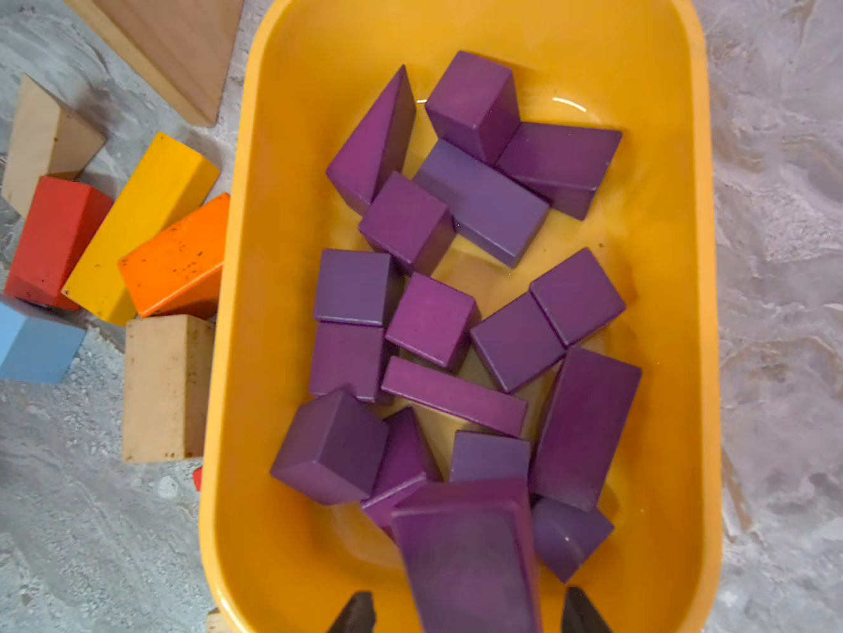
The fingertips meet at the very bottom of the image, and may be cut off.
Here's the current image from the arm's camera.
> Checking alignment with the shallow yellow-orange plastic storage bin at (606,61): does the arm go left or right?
right
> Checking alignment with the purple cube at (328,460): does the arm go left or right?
left
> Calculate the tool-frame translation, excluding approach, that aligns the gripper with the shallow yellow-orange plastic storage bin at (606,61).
right by 6.0 cm / up by 11.7 cm
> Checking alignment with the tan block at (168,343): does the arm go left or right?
left
